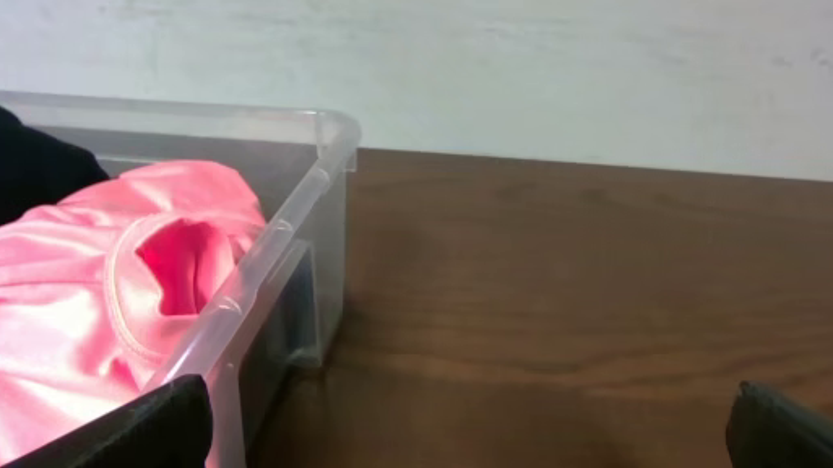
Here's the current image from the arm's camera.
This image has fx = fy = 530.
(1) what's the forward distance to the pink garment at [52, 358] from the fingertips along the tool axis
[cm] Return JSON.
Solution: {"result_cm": 6.9}
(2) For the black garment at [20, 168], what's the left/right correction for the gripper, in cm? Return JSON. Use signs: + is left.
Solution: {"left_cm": 23.2}
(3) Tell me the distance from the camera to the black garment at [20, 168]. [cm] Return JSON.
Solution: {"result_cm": 26.9}
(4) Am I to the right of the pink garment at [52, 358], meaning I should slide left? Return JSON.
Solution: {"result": true}
